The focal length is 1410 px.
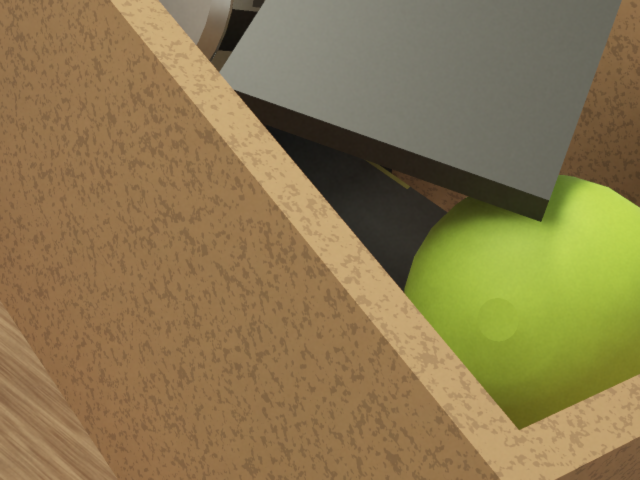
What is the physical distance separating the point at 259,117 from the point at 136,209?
0.054m

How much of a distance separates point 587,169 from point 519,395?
131mm

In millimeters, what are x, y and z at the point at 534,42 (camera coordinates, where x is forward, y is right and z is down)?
(407, 62, -57)

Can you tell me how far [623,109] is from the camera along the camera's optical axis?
0.461 metres

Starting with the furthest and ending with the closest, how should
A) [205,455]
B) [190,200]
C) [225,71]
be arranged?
[225,71] > [205,455] > [190,200]

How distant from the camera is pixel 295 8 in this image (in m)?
0.404

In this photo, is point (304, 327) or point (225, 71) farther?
point (225, 71)

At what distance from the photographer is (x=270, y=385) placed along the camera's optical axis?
0.319m

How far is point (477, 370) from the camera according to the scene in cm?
37.5

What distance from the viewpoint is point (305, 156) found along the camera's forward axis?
0.472m

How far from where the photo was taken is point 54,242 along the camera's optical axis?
0.382 meters

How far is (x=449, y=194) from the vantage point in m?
0.517

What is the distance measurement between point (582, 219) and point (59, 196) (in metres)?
0.139

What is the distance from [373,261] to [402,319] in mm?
16

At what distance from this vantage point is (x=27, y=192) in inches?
15.23

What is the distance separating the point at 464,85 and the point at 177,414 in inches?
4.78

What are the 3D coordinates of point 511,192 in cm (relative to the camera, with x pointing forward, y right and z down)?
(37.0, 5.0, -1.2)

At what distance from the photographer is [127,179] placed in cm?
34.5

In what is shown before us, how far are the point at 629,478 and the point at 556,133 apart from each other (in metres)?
0.109

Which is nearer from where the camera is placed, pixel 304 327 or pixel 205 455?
pixel 304 327

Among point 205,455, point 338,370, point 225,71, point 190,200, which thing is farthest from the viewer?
point 225,71

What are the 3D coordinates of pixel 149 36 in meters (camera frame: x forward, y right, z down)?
(0.328, -0.040, -0.047)
